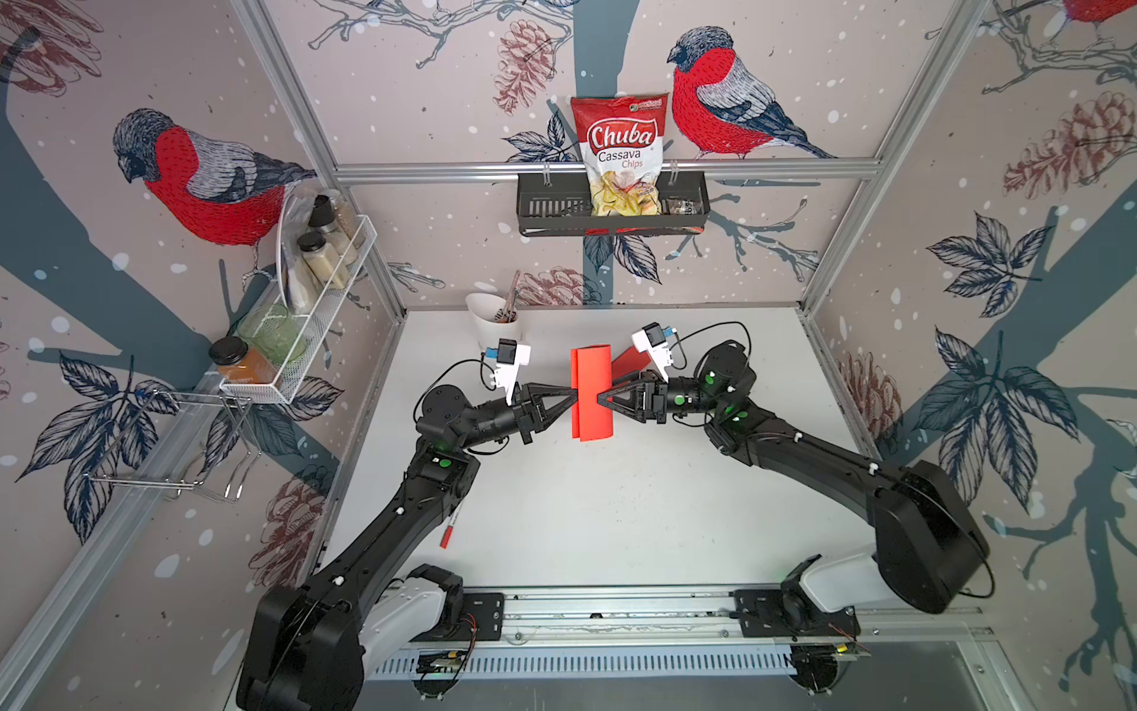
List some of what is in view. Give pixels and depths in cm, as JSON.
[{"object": "wooden utensil in cup", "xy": [504, 315], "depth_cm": 111.1}]
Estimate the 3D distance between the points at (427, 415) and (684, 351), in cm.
38.6
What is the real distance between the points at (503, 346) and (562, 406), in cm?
13.1
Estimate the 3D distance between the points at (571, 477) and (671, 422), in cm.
31.6
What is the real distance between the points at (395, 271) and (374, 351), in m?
0.230
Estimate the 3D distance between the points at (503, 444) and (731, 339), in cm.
38.0
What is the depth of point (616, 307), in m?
1.280
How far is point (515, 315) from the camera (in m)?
1.104
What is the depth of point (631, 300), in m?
1.267
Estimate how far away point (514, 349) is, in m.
0.618
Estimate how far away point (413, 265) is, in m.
1.179
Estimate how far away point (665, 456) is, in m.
0.948
